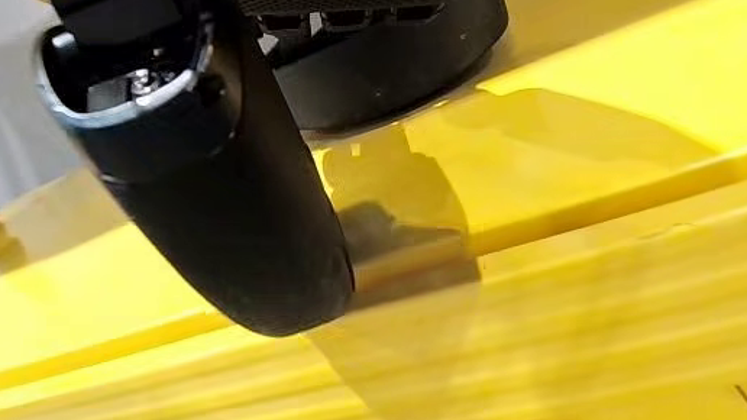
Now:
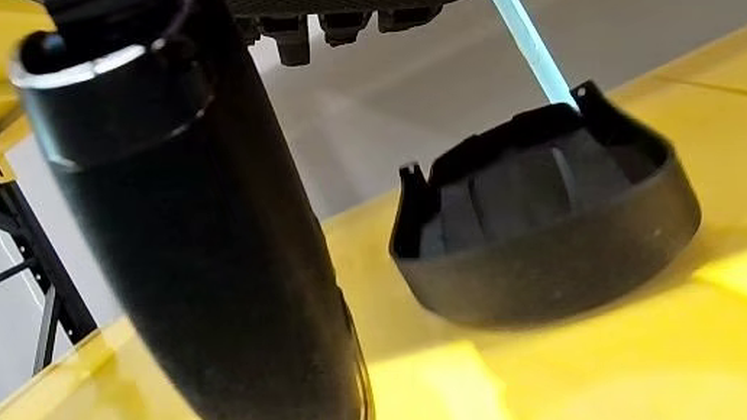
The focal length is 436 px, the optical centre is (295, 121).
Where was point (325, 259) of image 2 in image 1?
on the gripper
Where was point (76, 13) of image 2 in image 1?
on the gripper
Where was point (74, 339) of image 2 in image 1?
out of view
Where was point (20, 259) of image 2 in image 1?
out of view
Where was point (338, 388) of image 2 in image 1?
on the gripper
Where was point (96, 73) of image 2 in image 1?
moved
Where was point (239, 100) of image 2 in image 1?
on the gripper
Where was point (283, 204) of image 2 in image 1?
on the gripper
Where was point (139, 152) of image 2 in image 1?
on the gripper
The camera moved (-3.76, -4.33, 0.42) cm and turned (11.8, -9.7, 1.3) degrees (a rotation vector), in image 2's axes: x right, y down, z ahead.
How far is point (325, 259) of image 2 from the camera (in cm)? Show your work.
Same point in image 1: it moves with the camera, so can't triangulate
Depth ≈ 8.6 cm
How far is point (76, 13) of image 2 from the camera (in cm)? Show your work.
Same point in image 1: it moves with the camera, so can't triangulate
Depth ≈ 6.0 cm
